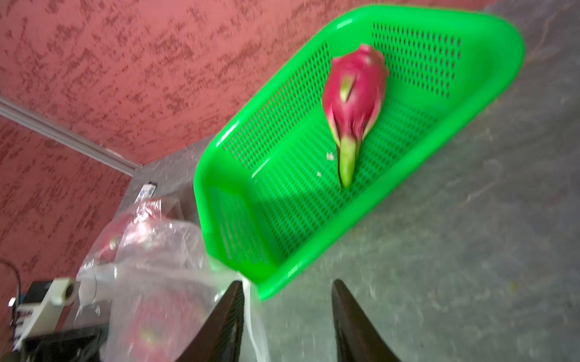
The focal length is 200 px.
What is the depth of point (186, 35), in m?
0.38
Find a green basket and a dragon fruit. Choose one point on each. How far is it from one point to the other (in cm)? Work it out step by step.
Green basket: pixel (275, 207), depth ≈ 34.4 cm
Dragon fruit: pixel (355, 87), depth ≈ 26.0 cm
Gap across the image ≈ 18.9 cm
Depth gap = 34.4 - 26.0 = 8.4 cm
Straight-line distance = √(gap across the image² + depth gap²) = √(18.9² + 8.4²) = 20.7 cm
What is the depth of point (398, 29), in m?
0.27
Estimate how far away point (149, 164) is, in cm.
72.4
